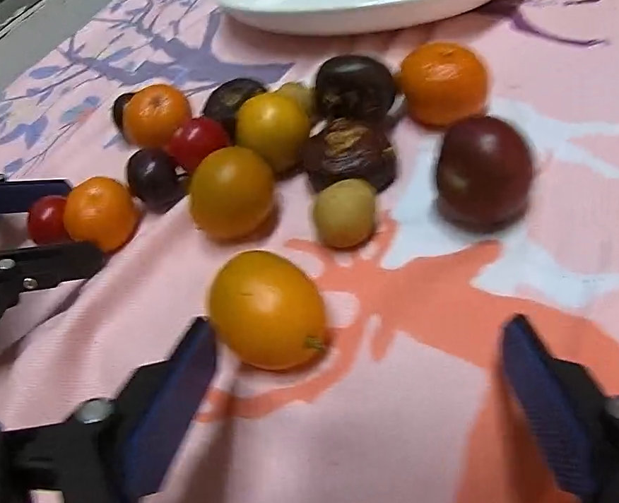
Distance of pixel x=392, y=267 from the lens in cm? 15.6 cm or so.
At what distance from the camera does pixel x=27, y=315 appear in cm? 19.0 cm or so.
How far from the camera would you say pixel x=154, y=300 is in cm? Maybe 17.3 cm.
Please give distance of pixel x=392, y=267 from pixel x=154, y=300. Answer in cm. Just about 9.8 cm.
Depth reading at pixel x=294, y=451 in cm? The camera is 12.4 cm from pixel x=294, y=451.
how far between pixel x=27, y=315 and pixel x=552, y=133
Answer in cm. It comes to 27.4 cm.
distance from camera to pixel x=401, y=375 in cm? Estimated at 13.0 cm.
